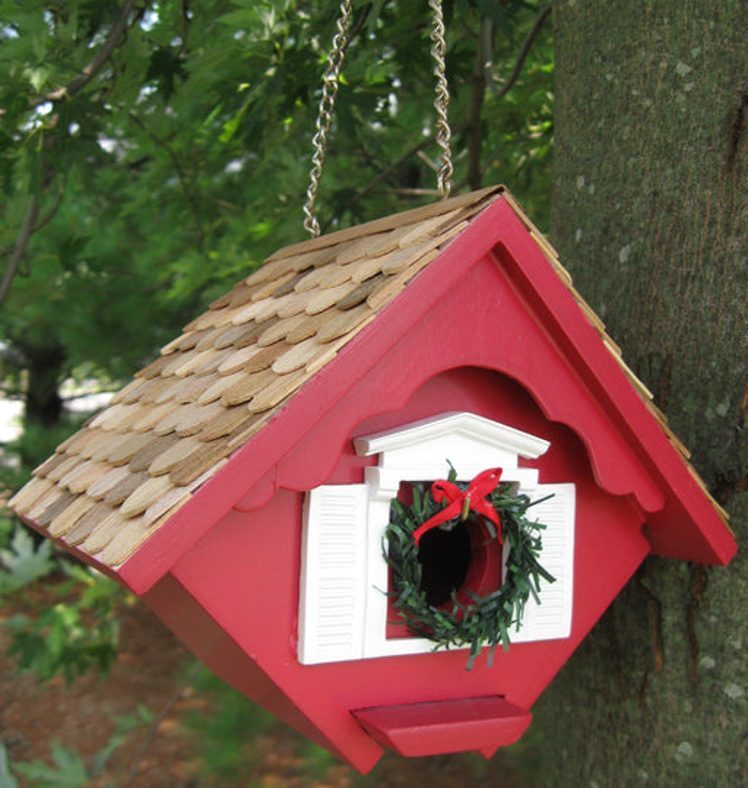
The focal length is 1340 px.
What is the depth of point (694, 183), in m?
0.553
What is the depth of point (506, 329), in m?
0.491
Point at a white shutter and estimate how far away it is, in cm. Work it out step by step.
Location: (333, 573)
Endpoints: (327, 661), (338, 486)
Size in pixels = √((338 − 327)² + (661 − 486)²) = 175 px
Real size ≈ 6.4 cm
Depth = focal length × real size / size in pixels = 1340 × 6.4 / 175 = 49.0 cm
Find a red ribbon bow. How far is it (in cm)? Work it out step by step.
Location: (463, 502)
Endpoints: (414, 531), (500, 477)
Size in pixels = √((500 − 414)² + (531 − 477)²) = 102 px
Real size ≈ 3.7 cm
Depth = focal length × real size / size in pixels = 1340 × 3.7 / 102 = 48.6 cm
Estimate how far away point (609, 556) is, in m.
0.542
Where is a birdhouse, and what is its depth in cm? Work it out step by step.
Location: (368, 462)
Endpoints: (35, 527), (678, 445)
Size in pixels = √((678 − 35)² + (527 − 445)²) = 648 px
Real size ≈ 23.9 cm
Depth = focal length × real size / size in pixels = 1340 × 23.9 / 648 = 49.4 cm
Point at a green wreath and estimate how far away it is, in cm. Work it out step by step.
Location: (476, 607)
Endpoints: (450, 465), (469, 668)
Size in pixels = √((469 − 450)² + (668 − 465)²) = 204 px
Real size ≈ 7.6 cm
Depth = focal length × real size / size in pixels = 1340 × 7.6 / 204 = 49.9 cm
